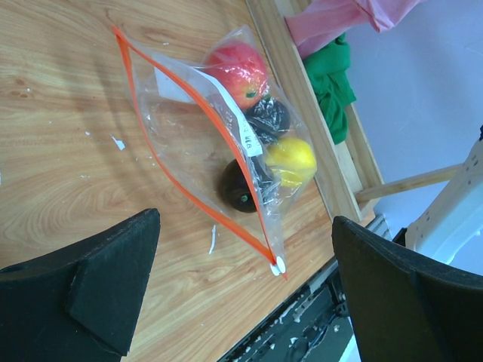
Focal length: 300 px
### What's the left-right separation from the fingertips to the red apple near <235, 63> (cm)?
About 1.6 centimeters left, I think.

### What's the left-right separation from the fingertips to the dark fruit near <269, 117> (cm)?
About 2.5 centimeters right, I think.

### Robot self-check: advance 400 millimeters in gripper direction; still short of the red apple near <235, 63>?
No.

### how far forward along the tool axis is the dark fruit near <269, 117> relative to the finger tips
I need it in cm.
22.7 centimeters ahead.

